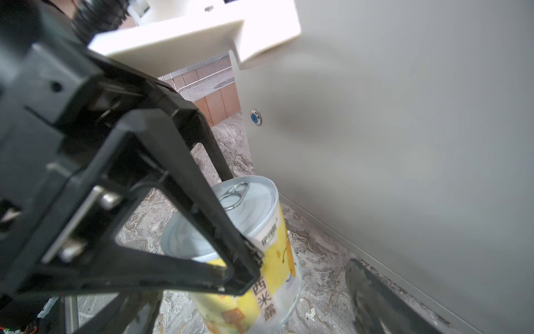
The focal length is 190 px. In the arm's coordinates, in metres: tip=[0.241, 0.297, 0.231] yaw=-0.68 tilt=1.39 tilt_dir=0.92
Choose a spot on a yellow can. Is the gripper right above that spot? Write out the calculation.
Yellow can: at (254, 312)
Going straight down, the gripper lands at: (251, 269)
Offset right in the image ≈ -0.001 m
Offset up in the image ≈ -0.011 m
Image right, in the arm's axes = (cos(yaw), sin(yaw)) = (cos(-0.68), sin(-0.68)) = (0.778, -0.629)
Image up, in the arm's axes = (-sin(yaw), cos(yaw)) = (0.629, 0.778)
Move = offset right × image right + offset up × image up = -0.001 × (0.778, -0.629) + (-0.011) × (0.629, 0.778) = (-0.008, -0.008) m
Goal = tip + move = (0.241, 0.297) + (-0.008, -0.008) = (0.233, 0.289) m
Length of the move = √((-0.008)² + (-0.008)²) = 0.011 m
Lined up (within 0.02 m)? 0.011 < 0.02, so yes
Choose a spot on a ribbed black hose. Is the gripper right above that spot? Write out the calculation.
Ribbed black hose: at (101, 15)
Going straight down, the gripper lands at: (251, 269)
Offset right in the image ≈ -0.036 m
Offset up in the image ≈ 0.041 m
Image right, in the arm's axes = (cos(yaw), sin(yaw)) = (cos(-0.68), sin(-0.68)) = (0.778, -0.629)
Image up, in the arm's axes = (-sin(yaw), cos(yaw)) = (0.629, 0.778)
Move = offset right × image right + offset up × image up = -0.036 × (0.778, -0.629) + 0.041 × (0.629, 0.778) = (-0.002, 0.055) m
Goal = tip + move = (0.241, 0.297) + (-0.002, 0.055) = (0.239, 0.352) m
Length of the move = √((-0.002)² + 0.055²) = 0.055 m
Lined up (within 0.02 m)? 0.055 ≥ 0.02, so no
